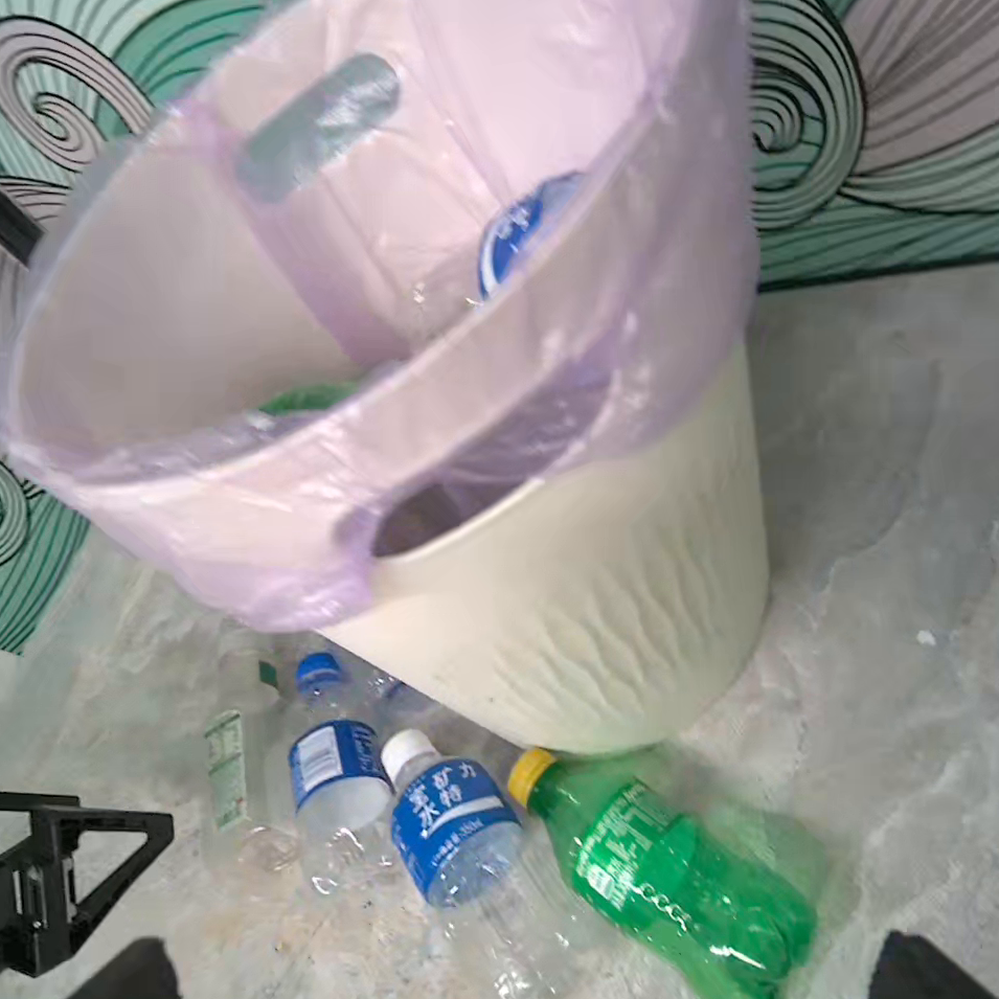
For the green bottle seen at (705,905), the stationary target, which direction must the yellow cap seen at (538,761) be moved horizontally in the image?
Right.

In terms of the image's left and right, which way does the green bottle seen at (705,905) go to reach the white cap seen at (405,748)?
Left.

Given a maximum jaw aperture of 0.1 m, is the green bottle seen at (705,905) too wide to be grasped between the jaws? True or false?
False.

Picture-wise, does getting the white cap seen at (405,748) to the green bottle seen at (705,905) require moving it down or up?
Down.

